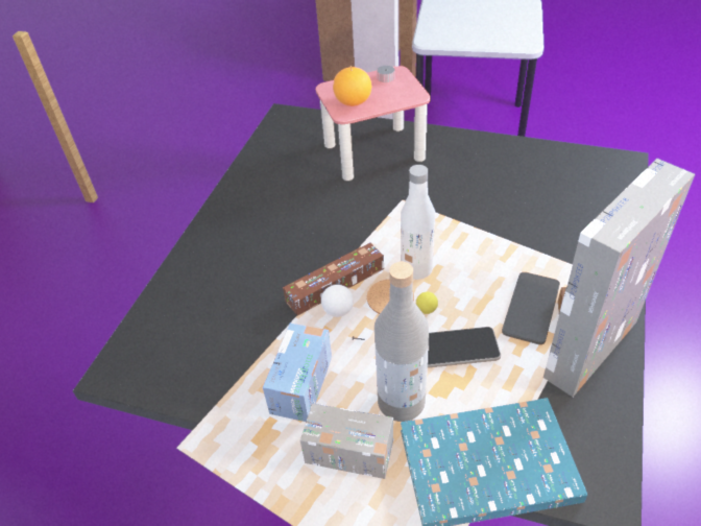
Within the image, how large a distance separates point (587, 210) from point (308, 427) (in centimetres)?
74.6

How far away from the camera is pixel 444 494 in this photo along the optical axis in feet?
3.037

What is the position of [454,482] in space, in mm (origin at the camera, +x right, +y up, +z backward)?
(145, -307, -937)

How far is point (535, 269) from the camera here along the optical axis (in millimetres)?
1242

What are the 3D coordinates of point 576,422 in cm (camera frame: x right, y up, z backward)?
(34.4, -24.3, -101.9)

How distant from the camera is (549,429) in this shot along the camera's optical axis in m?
0.985

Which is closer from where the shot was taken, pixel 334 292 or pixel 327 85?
pixel 334 292

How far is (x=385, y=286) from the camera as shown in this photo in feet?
4.031

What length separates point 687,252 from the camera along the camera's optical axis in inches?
85.51

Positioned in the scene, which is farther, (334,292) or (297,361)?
(334,292)

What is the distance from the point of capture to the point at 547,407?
101.1cm

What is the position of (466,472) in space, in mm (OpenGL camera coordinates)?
(164, -296, -946)

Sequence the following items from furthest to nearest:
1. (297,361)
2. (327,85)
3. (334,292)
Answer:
(327,85), (334,292), (297,361)

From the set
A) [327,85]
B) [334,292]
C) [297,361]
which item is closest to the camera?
[297,361]

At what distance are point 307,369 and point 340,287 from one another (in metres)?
0.193

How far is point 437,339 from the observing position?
44.57 inches

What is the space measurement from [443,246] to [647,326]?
3.263 ft

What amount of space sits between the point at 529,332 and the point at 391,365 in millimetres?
315

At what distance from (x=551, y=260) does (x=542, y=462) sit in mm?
434

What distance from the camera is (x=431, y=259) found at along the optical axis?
4.013 ft

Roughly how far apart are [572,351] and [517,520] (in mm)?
780

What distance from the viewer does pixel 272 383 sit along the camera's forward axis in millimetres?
1009
